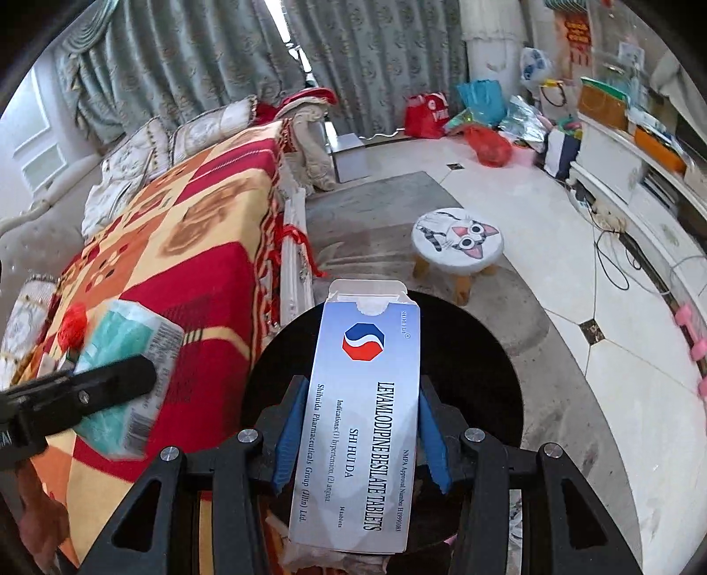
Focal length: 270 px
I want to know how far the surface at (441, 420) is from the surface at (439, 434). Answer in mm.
8 millimeters

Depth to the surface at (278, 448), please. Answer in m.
0.073 meters

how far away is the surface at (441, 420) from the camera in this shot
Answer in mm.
83 millimeters

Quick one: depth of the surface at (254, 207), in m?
0.376 meters

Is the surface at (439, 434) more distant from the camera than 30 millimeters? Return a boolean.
true

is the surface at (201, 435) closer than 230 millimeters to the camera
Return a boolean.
true

